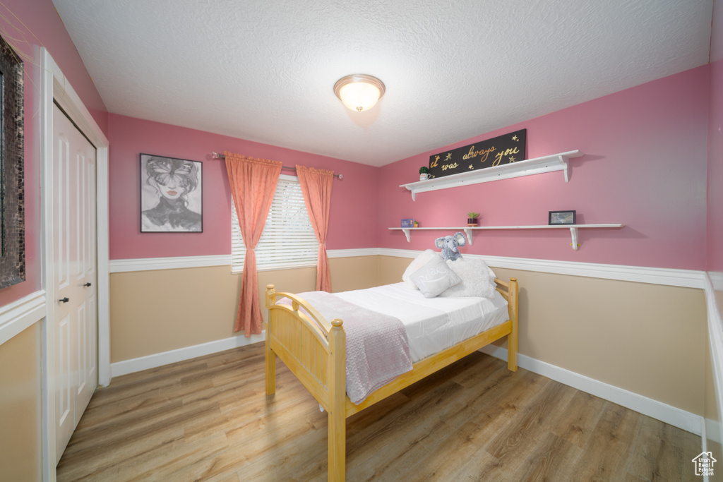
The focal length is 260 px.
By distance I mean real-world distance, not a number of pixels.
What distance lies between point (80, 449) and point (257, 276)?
193 centimetres

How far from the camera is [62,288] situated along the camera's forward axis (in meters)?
1.64

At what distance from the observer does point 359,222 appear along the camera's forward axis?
439cm

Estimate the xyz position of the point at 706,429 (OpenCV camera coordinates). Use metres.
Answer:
(2.15, 1.18, 1.62)

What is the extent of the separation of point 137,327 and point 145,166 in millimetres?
1669

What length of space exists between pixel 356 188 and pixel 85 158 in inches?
122

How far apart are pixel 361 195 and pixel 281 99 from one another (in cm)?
223

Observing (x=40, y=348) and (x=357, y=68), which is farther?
(x=357, y=68)

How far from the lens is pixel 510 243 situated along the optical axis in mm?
2908

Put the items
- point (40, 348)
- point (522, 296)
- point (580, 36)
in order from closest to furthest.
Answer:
point (40, 348), point (580, 36), point (522, 296)

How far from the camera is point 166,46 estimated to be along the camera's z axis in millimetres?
1692

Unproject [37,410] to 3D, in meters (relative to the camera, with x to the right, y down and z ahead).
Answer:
(-1.47, 0.77, 1.18)

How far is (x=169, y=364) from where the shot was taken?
281 cm

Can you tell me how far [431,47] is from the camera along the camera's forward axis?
1.69 m

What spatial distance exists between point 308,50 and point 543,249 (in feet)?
9.00

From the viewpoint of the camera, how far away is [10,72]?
0.95 m

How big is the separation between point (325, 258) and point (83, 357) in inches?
101

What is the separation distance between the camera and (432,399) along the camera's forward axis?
2.26 metres

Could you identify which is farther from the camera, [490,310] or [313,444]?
[490,310]

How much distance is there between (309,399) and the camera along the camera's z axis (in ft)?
7.41

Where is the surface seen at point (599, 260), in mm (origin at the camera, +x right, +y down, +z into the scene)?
(2100, 168, 2293)

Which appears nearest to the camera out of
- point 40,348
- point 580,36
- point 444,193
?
point 40,348
